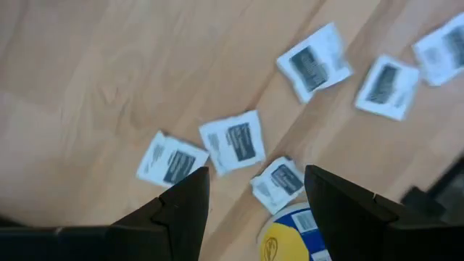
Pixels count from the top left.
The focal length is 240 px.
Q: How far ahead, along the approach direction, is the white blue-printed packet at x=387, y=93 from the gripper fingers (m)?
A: about 0.125m
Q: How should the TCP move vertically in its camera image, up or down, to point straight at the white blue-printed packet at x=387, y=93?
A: up
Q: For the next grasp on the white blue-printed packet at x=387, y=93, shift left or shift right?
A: right
